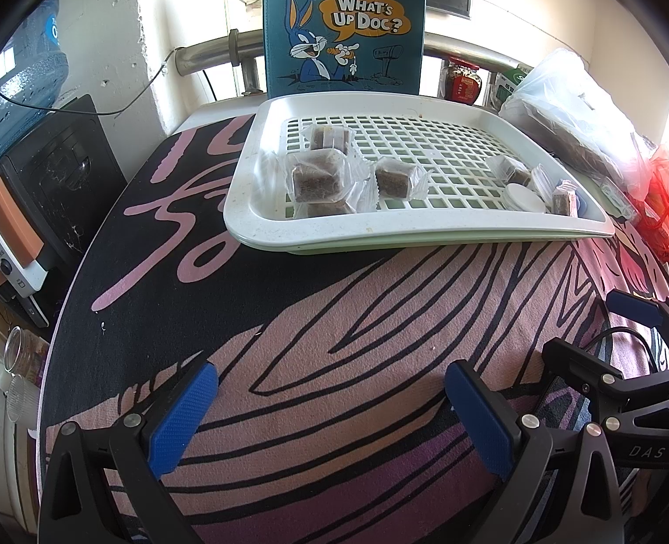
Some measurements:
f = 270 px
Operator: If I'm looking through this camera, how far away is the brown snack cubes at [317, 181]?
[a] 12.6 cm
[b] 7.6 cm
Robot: a
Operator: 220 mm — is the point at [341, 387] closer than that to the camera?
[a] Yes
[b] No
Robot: a
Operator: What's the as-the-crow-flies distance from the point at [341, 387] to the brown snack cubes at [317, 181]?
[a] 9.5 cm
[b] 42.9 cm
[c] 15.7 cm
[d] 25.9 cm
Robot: a
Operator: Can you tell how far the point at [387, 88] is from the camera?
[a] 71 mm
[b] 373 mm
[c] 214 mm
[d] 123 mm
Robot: b
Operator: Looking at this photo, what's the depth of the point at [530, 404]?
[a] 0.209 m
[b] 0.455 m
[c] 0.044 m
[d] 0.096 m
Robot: d
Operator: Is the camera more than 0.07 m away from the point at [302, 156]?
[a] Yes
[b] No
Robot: a
